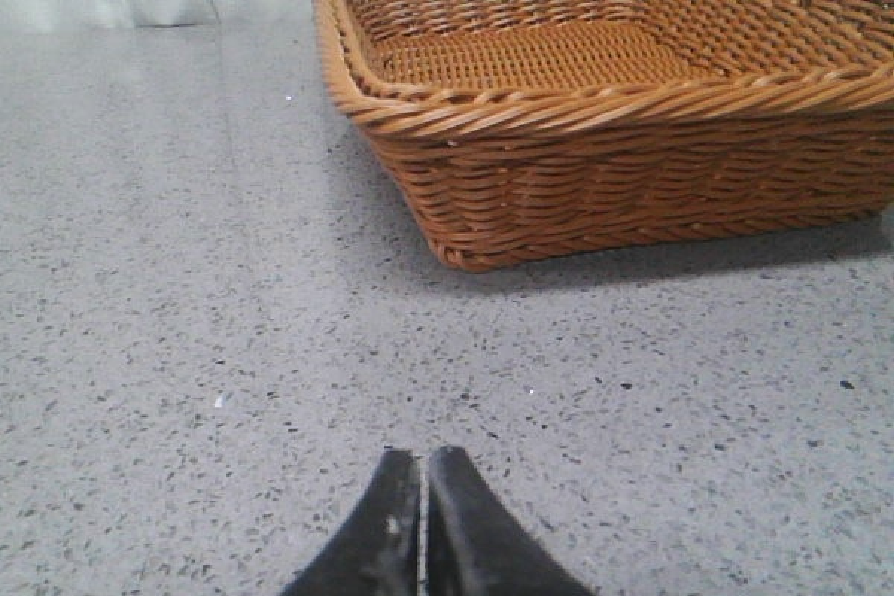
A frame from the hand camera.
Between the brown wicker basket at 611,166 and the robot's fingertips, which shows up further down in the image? the robot's fingertips
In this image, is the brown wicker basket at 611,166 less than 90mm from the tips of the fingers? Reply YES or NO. NO
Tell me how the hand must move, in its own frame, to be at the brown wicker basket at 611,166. 60mm right, 40mm up, 124mm forward
